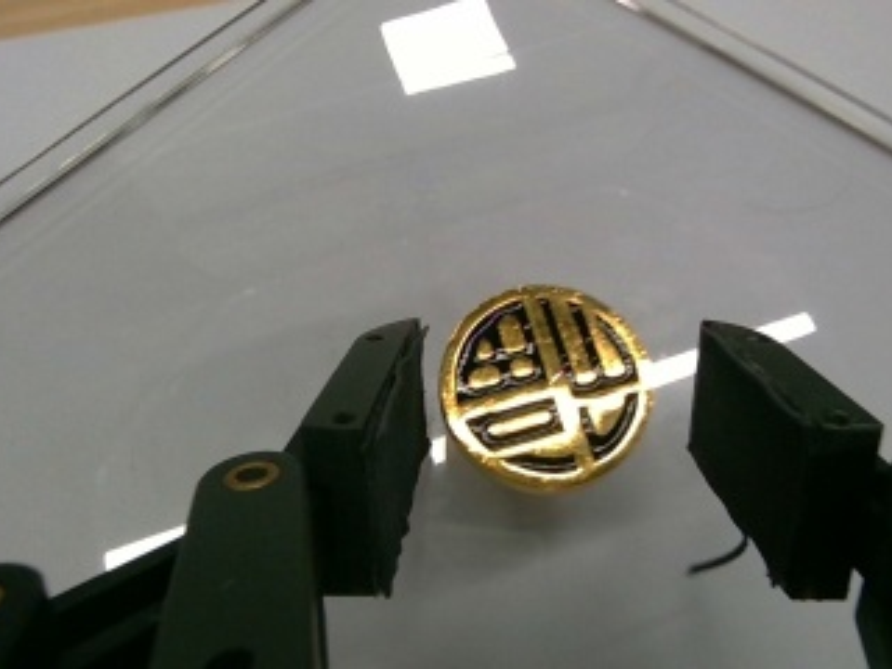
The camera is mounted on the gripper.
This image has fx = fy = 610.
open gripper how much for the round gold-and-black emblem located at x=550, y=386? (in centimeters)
3.2cm
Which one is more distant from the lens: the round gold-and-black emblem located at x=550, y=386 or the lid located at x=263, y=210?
the lid
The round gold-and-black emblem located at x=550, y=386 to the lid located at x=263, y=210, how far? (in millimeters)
92mm
